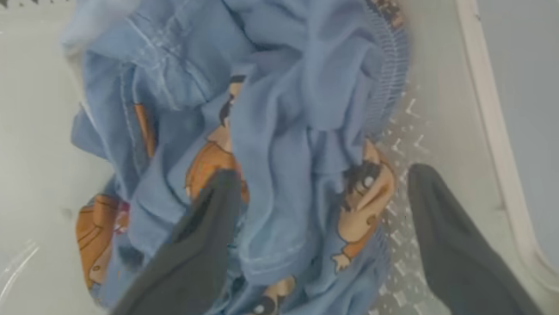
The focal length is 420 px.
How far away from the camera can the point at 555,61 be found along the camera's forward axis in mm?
266

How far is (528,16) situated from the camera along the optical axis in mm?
261

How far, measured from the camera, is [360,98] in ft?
0.342

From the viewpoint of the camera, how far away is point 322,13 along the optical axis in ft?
0.327

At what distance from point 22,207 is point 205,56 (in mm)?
130

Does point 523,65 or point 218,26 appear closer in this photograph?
point 218,26

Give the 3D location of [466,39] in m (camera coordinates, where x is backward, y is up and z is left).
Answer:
(-0.094, 0.028, -0.044)

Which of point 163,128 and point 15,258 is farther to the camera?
point 15,258

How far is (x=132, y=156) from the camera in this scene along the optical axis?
141 millimetres

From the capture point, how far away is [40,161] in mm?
204

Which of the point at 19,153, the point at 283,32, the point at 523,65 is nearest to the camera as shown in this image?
the point at 283,32

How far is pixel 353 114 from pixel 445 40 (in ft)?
0.097

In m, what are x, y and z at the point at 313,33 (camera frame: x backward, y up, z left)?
(-0.101, 0.030, -0.008)

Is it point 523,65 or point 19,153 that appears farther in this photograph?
point 523,65

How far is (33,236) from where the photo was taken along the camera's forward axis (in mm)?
208

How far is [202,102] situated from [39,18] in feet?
0.318

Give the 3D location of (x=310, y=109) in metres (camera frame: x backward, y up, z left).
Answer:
(-0.105, 0.012, -0.008)

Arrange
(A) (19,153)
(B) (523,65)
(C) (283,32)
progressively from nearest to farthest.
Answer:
(C) (283,32), (A) (19,153), (B) (523,65)

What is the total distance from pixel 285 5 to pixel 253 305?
84 mm

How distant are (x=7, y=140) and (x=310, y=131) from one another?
0.515 feet

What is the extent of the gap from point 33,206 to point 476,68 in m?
0.194

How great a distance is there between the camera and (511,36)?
0.258 meters

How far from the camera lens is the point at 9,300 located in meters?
0.208
